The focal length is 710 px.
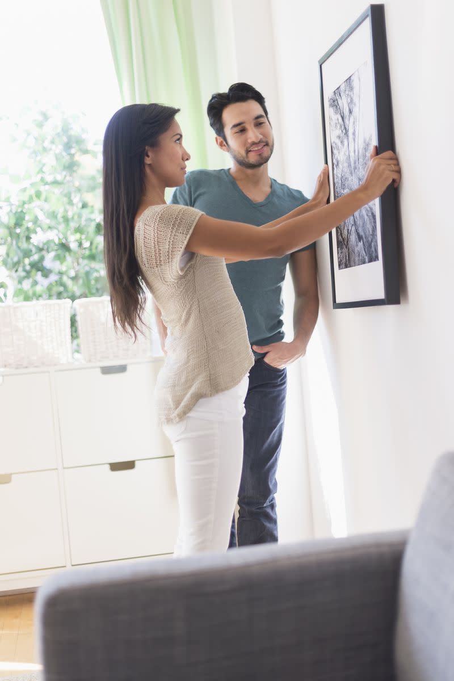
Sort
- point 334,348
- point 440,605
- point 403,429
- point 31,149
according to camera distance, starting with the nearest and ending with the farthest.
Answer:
1. point 440,605
2. point 403,429
3. point 334,348
4. point 31,149

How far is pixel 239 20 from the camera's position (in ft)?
8.03

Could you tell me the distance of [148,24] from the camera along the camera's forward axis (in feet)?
9.14

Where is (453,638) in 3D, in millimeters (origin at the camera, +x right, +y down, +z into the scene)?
(242, 318, 756)

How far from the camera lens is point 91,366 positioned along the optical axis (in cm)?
270

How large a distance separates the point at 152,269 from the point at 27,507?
1.52 metres

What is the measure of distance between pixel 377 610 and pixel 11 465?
6.80ft

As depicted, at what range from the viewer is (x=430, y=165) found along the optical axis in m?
1.29

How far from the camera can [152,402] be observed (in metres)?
2.74

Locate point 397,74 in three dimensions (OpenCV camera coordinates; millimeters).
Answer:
(339, -529, 1409)

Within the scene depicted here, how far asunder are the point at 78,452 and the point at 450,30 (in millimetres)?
2057

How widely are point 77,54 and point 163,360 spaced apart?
1.35 m

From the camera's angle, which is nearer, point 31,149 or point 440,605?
point 440,605

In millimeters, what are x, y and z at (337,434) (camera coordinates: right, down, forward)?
(328, 277, 2094)

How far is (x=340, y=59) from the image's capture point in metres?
1.68

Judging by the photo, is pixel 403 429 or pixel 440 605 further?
pixel 403 429

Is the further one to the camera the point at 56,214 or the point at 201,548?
the point at 56,214

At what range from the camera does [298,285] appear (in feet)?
7.23

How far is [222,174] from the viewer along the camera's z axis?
2135 millimetres

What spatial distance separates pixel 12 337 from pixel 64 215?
0.61 metres

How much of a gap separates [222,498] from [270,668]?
2.41 ft

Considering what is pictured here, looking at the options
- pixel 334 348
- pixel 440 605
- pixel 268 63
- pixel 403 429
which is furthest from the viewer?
pixel 268 63

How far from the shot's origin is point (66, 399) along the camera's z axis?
2713 millimetres
